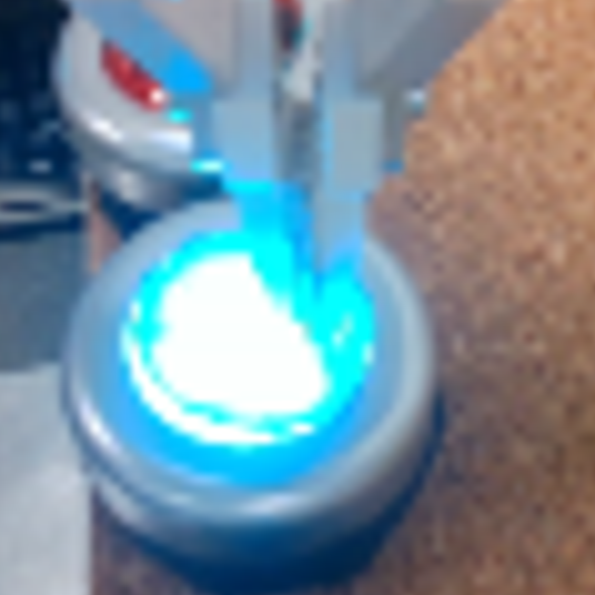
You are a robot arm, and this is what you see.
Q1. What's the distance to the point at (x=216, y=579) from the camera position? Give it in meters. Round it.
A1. It's 0.19 m away.

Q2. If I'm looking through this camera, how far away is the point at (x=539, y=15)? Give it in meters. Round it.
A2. It's about 0.27 m away.

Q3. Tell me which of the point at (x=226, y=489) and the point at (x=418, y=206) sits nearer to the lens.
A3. It's the point at (x=226, y=489).

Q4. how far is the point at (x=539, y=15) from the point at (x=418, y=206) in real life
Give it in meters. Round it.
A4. Best guess: 0.07 m.

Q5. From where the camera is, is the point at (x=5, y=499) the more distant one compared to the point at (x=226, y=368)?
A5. Yes.

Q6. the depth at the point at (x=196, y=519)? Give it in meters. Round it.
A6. Roughly 0.18 m from the viewpoint.

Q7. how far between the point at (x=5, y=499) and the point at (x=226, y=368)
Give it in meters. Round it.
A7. Straight line: 0.56 m.

